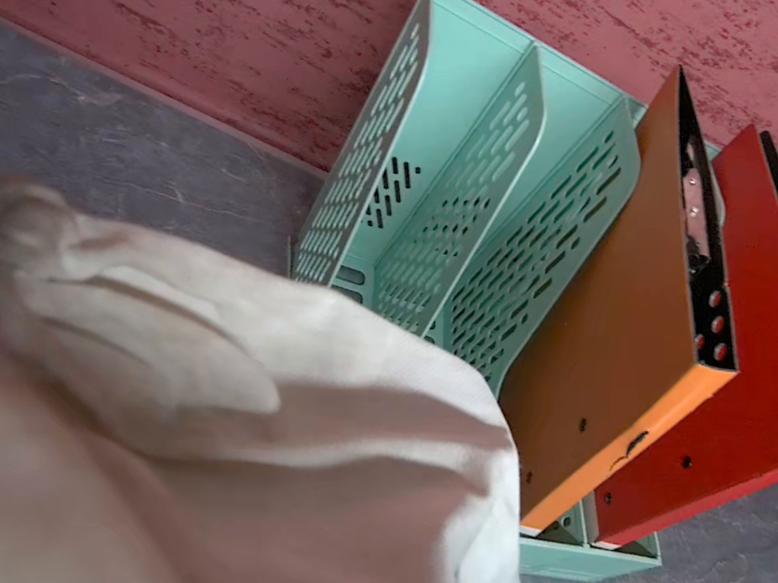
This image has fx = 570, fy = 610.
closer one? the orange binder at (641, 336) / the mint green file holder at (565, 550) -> the orange binder
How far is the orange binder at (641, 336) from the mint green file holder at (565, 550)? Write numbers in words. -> eight inches
